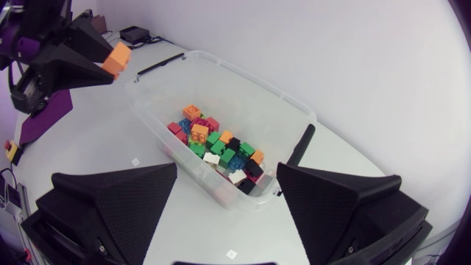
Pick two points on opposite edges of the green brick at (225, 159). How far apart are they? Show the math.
True span ≈ 3.9 cm
Edges: (222, 165), (231, 149)
Span in the image = √((231 - 222)² + (165 - 149)²) = 18 px
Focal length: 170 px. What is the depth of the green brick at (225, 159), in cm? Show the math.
Depth = focal length · true span / span in the image = 170 · 3.9 / 18 = 36.8 cm
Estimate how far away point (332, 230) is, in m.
0.043
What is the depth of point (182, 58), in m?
0.315
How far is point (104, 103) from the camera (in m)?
0.441
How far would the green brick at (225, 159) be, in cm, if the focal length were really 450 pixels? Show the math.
Depth = focal length · true span / span in the image = 450 · 3.9 / 18 = 97.5 cm
